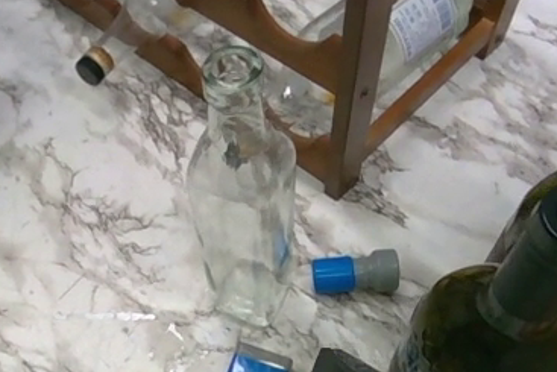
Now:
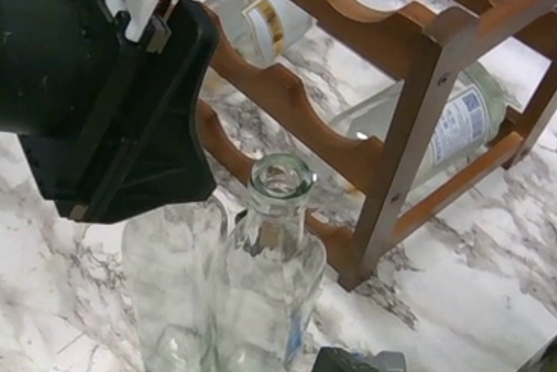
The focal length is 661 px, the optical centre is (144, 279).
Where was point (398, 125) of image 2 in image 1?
[351, 14]
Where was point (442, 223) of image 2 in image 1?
[423, 121]
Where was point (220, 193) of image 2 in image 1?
[197, 123]
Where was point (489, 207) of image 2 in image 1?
[469, 98]
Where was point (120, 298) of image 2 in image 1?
[114, 238]
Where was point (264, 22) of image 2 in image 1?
out of view
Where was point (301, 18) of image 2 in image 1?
out of view
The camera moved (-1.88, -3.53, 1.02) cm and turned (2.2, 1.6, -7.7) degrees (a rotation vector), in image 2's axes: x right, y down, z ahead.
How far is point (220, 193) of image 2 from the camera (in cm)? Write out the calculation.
Match in image 1: (197, 123)
Lens distortion: small
Without the rotation = (197, 123) rotated by (-2.2, -1.6, 7.7) degrees = (197, 157)
Shift in y = 157 - 193 = -36 px
Pixels from centre = 157 - 279 = -122 px
Depth = (focal length * move down - pixels from centre * move ahead) / shift = (661 * (-3.53) - (-122) * 1.02) / (-36) = (-2333.33 - (-124.44)) / (-36) = -2208.89 / (-36) = 61.4 cm
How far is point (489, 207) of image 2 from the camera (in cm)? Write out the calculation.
Match in image 1: (469, 98)
Lens distortion: small
Without the rotation = (469, 98) rotated by (-2.2, -1.6, 7.7) degrees = (463, 170)
Shift in y = 170 - 207 = -37 px
Pixels from centre = 170 - 279 = -109 px
Depth = (focal length * move down - pixels from centre * move ahead) / shift = (661 * (-3.53) - (-109) * 1.02) / (-37) = (-2333.33 - (-111.18)) / (-37) = -2222.15 / (-37) = 60.1 cm
